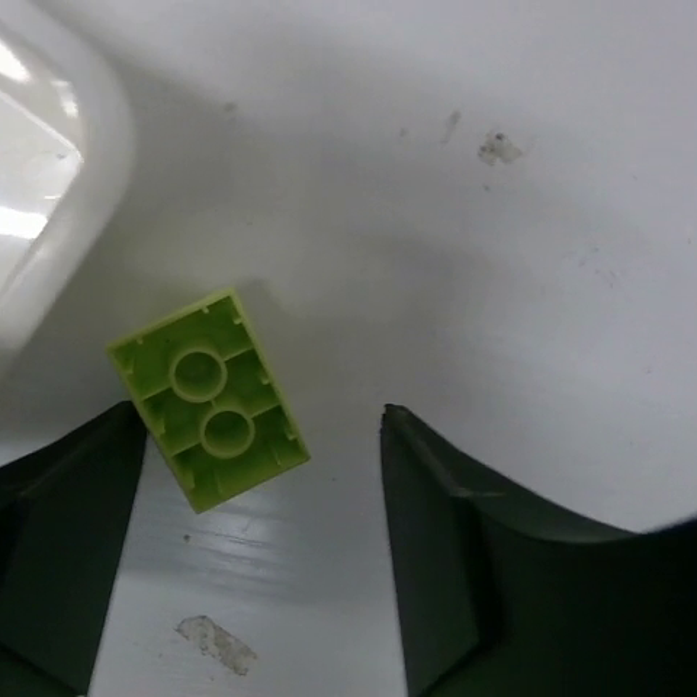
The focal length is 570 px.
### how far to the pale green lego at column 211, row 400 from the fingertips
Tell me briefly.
About 0.018 metres straight-line.

